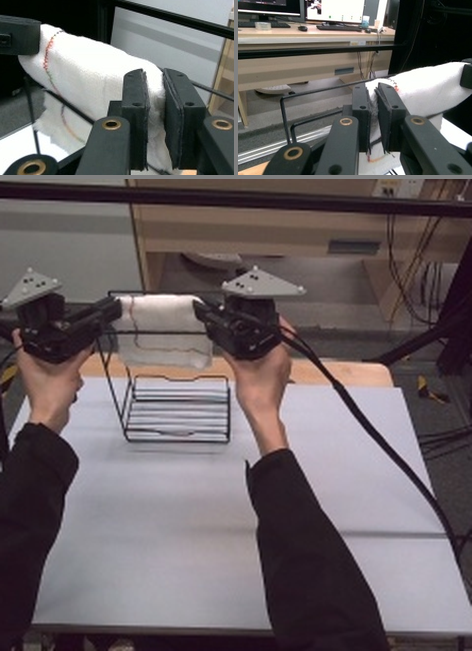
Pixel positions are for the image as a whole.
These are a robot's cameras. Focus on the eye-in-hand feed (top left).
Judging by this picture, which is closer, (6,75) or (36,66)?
(36,66)

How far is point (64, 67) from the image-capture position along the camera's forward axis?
16.2cm

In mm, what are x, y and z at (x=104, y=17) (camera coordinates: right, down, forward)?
(-74, -436, 1416)

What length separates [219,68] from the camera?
4.363ft

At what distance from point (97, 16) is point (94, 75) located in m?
1.328

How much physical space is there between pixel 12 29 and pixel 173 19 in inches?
39.40

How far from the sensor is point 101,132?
2.60 inches

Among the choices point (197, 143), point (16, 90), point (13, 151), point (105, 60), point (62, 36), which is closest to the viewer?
point (197, 143)

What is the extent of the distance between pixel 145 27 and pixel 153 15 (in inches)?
17.78

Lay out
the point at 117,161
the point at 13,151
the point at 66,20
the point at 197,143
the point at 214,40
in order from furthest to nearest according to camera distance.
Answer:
1. the point at 66,20
2. the point at 214,40
3. the point at 13,151
4. the point at 197,143
5. the point at 117,161

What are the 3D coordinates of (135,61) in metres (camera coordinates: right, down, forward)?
(0.010, -0.014, 0.121)

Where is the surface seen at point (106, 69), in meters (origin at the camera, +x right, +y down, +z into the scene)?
(-0.005, -0.010, 0.128)

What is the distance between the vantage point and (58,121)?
0.186 metres

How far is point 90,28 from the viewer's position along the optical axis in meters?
1.463

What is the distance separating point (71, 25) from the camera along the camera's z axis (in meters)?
1.526

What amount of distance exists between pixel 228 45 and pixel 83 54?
1.292 metres

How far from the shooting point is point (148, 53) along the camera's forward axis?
5.409 feet

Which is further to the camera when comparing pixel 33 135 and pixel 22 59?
pixel 33 135

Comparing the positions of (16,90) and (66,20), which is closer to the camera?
(66,20)

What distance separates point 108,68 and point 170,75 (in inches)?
1.59

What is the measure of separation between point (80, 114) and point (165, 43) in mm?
1430

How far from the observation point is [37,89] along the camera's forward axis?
5.941 ft

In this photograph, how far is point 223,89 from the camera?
151.1cm
